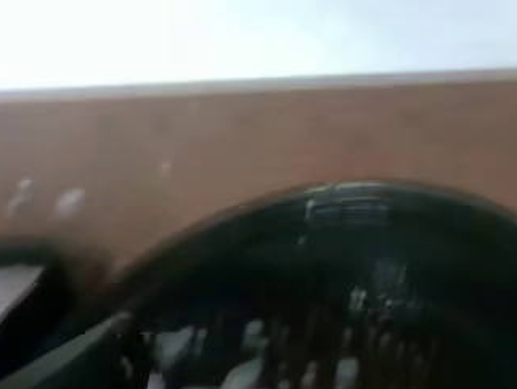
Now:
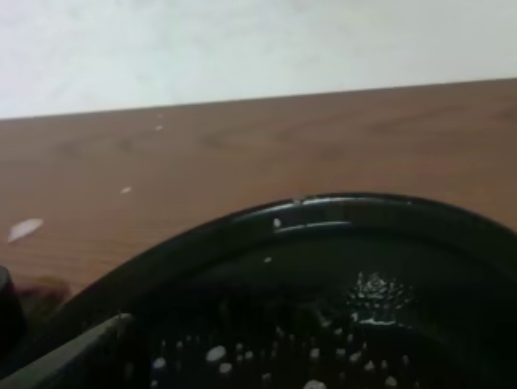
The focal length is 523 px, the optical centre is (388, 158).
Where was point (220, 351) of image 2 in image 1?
[259, 324]
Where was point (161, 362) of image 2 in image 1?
[203, 332]
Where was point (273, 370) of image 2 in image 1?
[307, 346]
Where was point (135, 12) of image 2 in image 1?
out of view
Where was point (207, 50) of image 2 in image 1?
[243, 30]
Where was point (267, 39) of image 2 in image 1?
[301, 21]
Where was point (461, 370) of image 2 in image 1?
[484, 355]
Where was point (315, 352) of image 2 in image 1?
[348, 331]
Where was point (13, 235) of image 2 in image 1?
[60, 203]
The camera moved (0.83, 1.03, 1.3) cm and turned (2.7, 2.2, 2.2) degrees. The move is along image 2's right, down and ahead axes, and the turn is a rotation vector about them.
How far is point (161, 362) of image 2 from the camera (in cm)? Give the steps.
Same point in image 1: (203, 332)
Lens distortion: small
With the camera's turn undone = (203, 332) rotated by (-2.7, -2.2, -2.2) degrees = (184, 370)
Shift in x = 184 − 161 = 23 px
Pixels from centre = 184 − 388 = -204 px
Depth = (focal length × move right − pixels from centre × move ahead) / shift = (523 × 0.83 − (-204) × 1.3) / 23 = (434.09 − (-265.2)) / 23 = 699.29 / 23 = 30.4 cm
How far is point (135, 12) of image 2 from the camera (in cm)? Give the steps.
Same point in image 1: out of view, so can't triangulate
Depth by eye ≈ 60.4 cm
